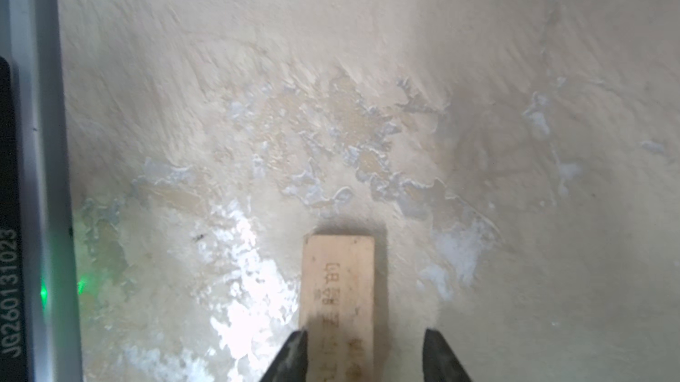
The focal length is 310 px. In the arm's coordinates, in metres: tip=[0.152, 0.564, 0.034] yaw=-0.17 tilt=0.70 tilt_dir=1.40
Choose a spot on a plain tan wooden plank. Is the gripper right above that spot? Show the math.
Plain tan wooden plank: pixel (336, 299)
Going straight down, the gripper lands at: (363, 349)
Gap right in the image ≈ -0.008 m
Gap up in the image ≈ 0.014 m
Image right, in the arm's axes = (cos(yaw), sin(yaw)) = (cos(-0.17), sin(-0.17)) = (0.986, -0.169)
Image up, in the arm's axes = (-sin(yaw), cos(yaw)) = (0.169, 0.986)
Move = gap right × image right + gap up × image up = -0.008 × (0.986, -0.169) + 0.014 × (0.169, 0.986) = (-0.006, 0.015) m
Target = tip + move = (0.152, 0.564) + (-0.006, 0.015) = (0.146, 0.579) m
Distance to move = √((-0.006)² + 0.015²) = 0.016 m
Lined up (within 0.02 m)? 0.016 < 0.02, so yes
